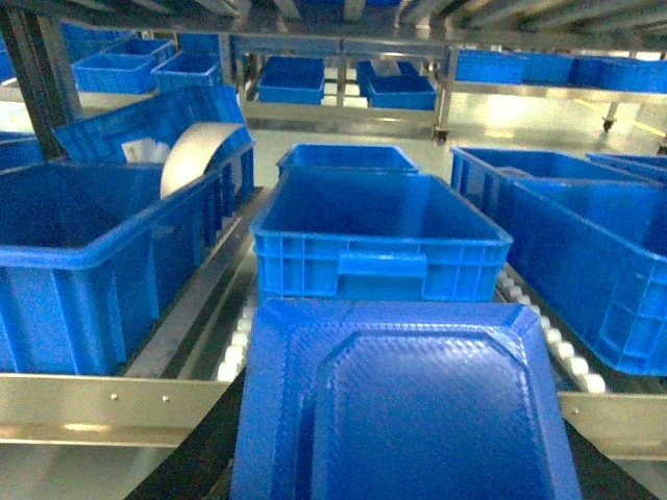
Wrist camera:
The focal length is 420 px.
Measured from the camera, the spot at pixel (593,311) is 0.578 m away.
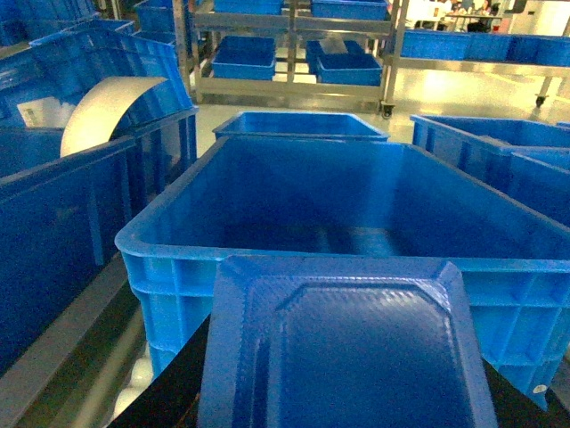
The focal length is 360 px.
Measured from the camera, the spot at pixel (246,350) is 0.060 m away.
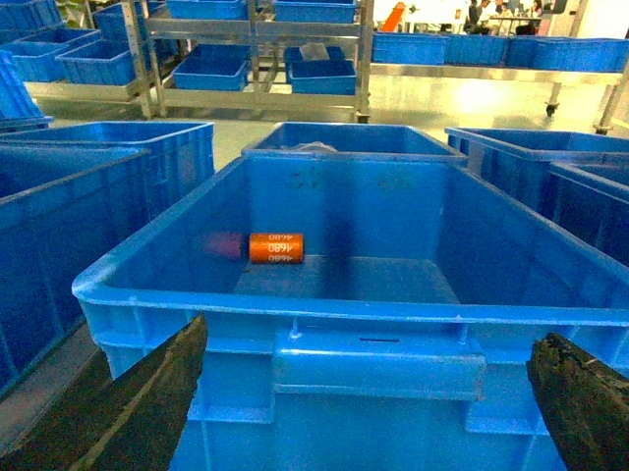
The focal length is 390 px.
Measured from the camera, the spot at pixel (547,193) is 0.616 m away.
